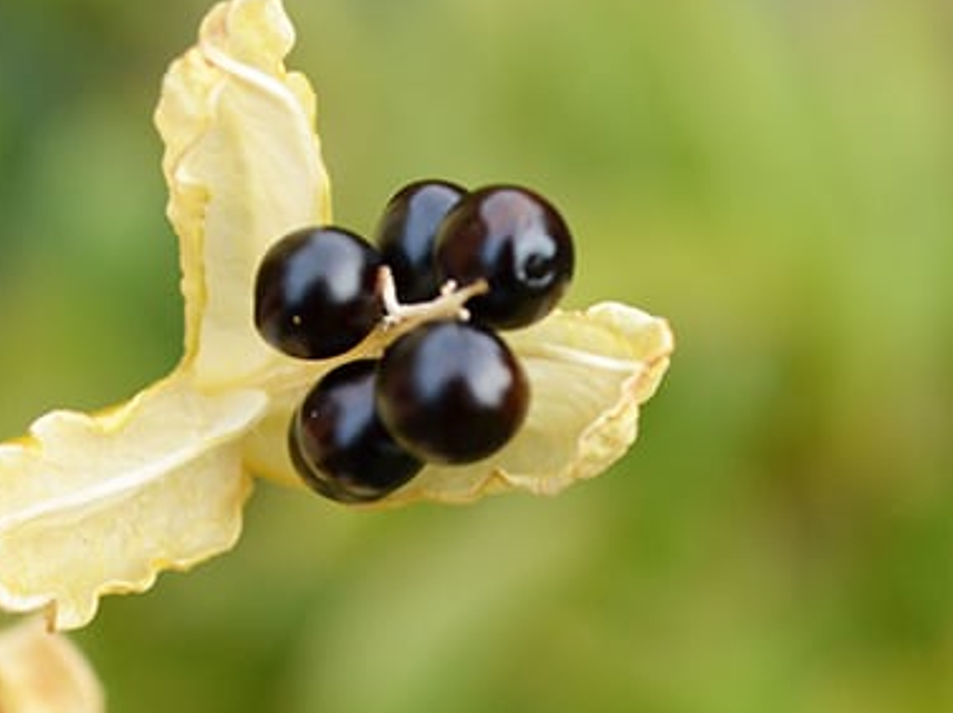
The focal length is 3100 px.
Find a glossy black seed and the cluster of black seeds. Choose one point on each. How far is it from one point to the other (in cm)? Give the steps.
Glossy black seed: pixel (451, 393), depth ≈ 10.6 cm
Cluster of black seeds: pixel (428, 360), depth ≈ 10.6 cm
Difference across the image ≈ 0.1 cm
Depth difference = 10.6 - 10.6 = 0.0 cm
Distance = sqrt(difference across the image^2 + depth difference^2) = sqrt(0.1^2 + 0.0^2) = 0.1 cm
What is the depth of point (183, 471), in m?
0.115
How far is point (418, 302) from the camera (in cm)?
11.1
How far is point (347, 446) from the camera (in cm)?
10.9
